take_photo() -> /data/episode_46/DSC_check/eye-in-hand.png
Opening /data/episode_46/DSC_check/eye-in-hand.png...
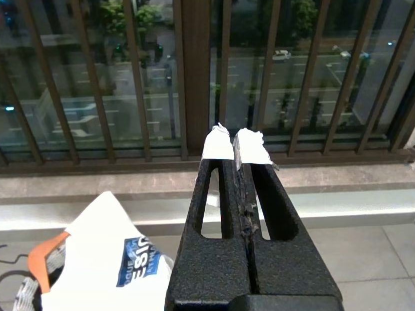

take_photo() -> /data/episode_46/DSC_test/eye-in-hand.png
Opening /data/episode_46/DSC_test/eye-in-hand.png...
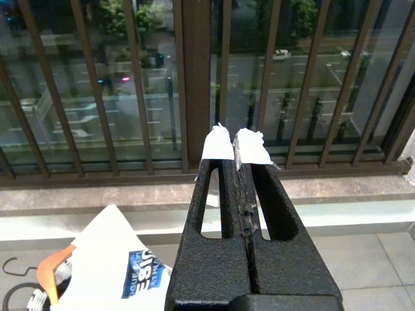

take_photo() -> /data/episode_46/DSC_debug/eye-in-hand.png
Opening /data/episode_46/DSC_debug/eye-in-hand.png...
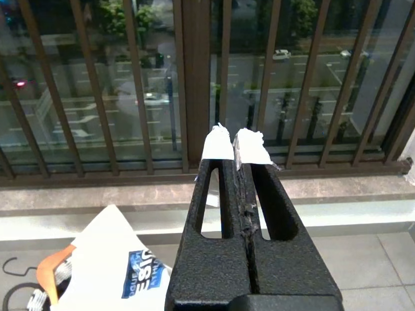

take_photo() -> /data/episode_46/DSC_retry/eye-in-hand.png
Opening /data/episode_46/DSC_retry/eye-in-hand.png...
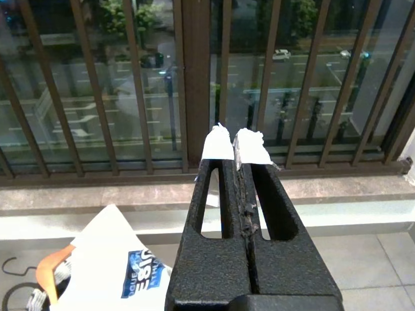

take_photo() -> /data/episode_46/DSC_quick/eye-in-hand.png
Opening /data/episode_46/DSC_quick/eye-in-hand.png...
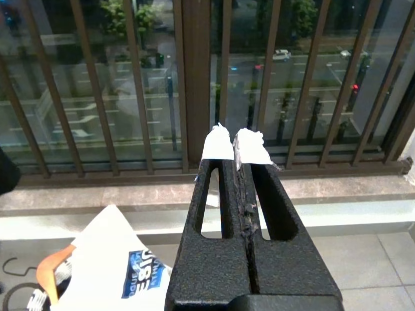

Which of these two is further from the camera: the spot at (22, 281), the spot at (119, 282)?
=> the spot at (22, 281)
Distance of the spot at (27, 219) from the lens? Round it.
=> 47 in
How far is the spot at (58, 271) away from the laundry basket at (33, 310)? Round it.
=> 4 in
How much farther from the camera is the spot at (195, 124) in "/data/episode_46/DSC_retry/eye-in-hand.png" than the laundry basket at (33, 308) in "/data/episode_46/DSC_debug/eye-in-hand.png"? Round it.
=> 8 in
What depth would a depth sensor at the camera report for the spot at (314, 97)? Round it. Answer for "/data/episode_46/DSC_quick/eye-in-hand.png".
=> 41 in
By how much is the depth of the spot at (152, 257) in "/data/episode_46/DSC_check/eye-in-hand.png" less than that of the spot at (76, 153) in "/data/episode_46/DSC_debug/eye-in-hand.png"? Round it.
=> 13 in
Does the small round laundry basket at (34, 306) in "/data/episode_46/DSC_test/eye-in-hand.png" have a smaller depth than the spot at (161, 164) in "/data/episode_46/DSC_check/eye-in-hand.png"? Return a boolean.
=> true
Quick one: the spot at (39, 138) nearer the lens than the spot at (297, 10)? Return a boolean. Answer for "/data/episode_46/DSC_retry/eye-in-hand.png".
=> false
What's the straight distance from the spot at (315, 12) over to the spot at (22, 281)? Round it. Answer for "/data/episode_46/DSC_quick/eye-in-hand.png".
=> 52 in
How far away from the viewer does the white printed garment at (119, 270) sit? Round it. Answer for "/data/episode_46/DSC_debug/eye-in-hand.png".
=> 36 in
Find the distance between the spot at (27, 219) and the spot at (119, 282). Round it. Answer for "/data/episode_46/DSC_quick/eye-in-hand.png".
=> 21 in
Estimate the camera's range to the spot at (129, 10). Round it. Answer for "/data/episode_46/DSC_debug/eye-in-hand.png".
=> 32 in
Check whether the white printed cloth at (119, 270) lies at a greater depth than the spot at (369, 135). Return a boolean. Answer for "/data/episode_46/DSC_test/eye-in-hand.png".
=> false
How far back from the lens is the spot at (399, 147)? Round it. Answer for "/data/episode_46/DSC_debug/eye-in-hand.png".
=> 46 in
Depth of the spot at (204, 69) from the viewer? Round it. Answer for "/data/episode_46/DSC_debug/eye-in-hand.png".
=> 36 in
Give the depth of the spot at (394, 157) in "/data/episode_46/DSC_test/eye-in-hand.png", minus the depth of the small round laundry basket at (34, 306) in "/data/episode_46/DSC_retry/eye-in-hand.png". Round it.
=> 14 in
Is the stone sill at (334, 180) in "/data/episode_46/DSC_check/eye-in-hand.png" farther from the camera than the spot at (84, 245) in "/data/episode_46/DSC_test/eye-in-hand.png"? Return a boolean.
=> true
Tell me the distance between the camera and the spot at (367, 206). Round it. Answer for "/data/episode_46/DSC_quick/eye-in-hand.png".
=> 49 in
